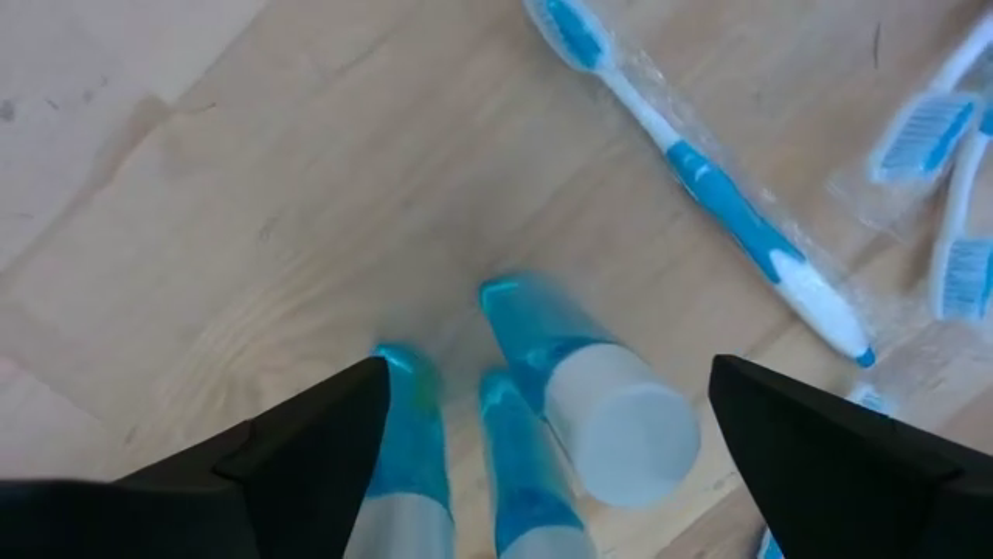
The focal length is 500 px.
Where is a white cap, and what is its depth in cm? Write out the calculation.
Position in the image: (622, 420)
Edge pixels: (557, 366), (676, 485)
Apparent size = sqrt((676 - 557)^2 + (485 - 366)^2) = 168 px
Actual size ≈ 2.8 cm
Depth = focal length * actual size / apparent size = 500 * 2.8 / 168 = 8.3 cm
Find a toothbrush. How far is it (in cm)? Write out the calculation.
Position in the image: (959, 281)
Edge pixels: (961, 149), (961, 319)
Apparent size = 319 - 149 = 170 px
Actual size ≈ 5.8 cm
Depth = focal length * actual size / apparent size = 500 * 5.8 / 170 = 17.1 cm
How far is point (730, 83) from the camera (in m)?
0.15
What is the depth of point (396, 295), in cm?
15.8
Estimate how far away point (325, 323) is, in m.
0.16
